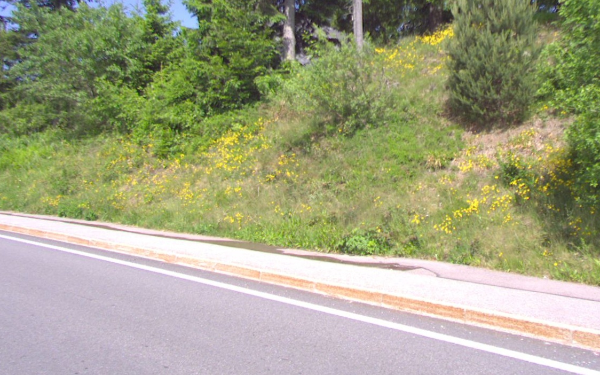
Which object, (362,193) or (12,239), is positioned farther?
(12,239)

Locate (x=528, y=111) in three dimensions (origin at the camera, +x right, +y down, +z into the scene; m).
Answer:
(5.08, -1.64, 11.39)

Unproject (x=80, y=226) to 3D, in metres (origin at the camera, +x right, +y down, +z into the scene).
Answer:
(-5.58, 0.95, 14.32)

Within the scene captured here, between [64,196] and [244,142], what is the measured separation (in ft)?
22.7

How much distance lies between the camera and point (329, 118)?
47.4ft

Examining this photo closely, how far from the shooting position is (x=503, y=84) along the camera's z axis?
11.0 metres

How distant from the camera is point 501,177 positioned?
32.1 feet

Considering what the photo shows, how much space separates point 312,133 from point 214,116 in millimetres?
5258

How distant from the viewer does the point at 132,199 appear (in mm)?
15896

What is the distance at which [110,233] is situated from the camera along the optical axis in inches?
498

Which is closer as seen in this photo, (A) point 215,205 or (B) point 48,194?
(A) point 215,205

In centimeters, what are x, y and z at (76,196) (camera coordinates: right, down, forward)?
(-723, 25, 1811)

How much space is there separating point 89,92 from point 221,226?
15582mm

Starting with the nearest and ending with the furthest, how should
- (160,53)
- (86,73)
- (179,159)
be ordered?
(179,159)
(86,73)
(160,53)

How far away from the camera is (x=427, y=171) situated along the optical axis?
11.2 meters

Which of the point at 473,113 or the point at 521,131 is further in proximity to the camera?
the point at 473,113

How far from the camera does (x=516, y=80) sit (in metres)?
10.8

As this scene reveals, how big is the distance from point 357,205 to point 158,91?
1092 centimetres

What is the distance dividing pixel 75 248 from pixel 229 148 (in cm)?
616

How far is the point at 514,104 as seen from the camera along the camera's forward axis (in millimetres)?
11720

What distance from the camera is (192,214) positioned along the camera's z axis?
1313 centimetres

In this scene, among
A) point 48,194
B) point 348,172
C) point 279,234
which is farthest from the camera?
point 48,194

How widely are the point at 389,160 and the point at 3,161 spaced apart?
19.6 m
